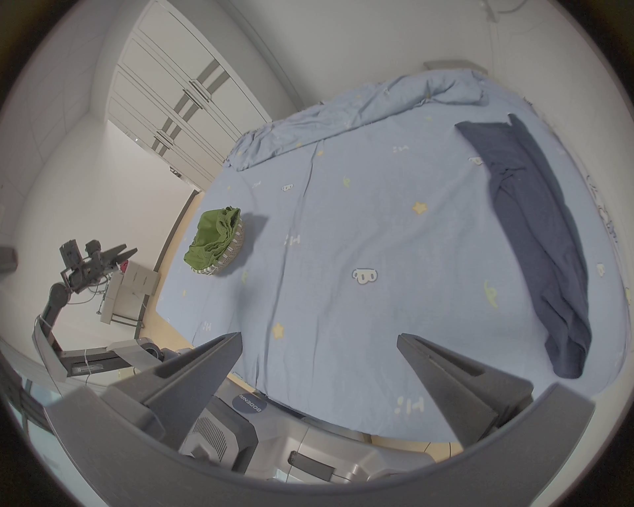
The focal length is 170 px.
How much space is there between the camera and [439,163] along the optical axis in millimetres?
363

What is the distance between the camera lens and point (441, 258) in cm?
28.3

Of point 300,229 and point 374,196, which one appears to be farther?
point 300,229

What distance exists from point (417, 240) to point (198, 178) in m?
2.528

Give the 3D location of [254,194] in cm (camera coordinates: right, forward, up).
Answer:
(-27.1, 70.1, 25.6)

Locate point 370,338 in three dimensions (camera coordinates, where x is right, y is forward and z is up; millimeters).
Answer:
(98, 283, -154)

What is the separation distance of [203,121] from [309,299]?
1.764m

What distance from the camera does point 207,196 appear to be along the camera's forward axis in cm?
105.9

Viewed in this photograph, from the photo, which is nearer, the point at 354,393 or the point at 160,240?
the point at 354,393

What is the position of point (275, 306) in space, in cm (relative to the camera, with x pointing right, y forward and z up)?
(-10.0, 40.6, -13.0)

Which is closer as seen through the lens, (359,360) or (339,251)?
(359,360)

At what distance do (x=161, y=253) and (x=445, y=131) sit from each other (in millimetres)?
4102

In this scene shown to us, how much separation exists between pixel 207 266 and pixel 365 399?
564mm

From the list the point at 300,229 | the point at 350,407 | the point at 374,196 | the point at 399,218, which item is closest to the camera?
the point at 350,407

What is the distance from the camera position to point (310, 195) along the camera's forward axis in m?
0.525

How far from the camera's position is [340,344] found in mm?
302

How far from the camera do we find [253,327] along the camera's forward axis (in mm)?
407

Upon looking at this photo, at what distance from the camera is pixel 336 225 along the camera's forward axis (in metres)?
0.430

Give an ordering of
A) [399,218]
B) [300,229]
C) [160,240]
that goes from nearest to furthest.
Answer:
[399,218] < [300,229] < [160,240]

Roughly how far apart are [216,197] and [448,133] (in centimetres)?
117.8

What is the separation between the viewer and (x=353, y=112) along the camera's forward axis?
0.578m

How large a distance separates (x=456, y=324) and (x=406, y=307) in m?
0.093

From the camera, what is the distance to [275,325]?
0.382 m
